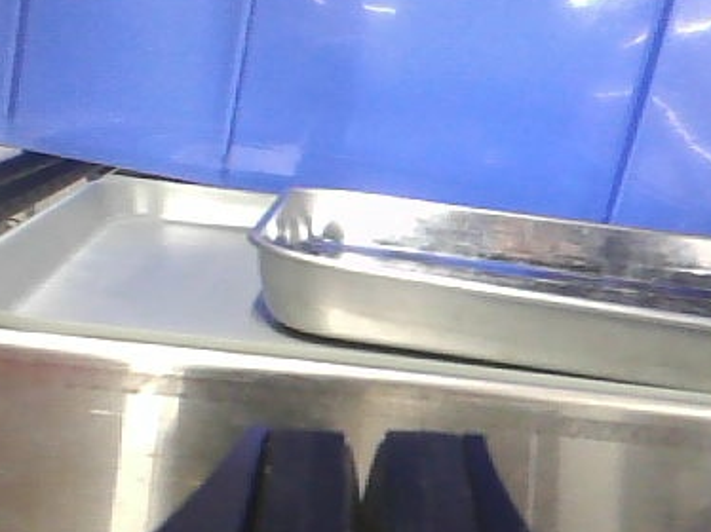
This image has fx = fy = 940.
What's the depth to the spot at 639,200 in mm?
493mm.
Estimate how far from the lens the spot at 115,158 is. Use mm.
457mm.
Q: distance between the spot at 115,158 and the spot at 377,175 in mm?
128mm.
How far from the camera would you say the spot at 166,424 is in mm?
189mm.
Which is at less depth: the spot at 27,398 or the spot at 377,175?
The spot at 27,398.
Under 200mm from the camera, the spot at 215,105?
No.
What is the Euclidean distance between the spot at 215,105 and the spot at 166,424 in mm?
299mm.
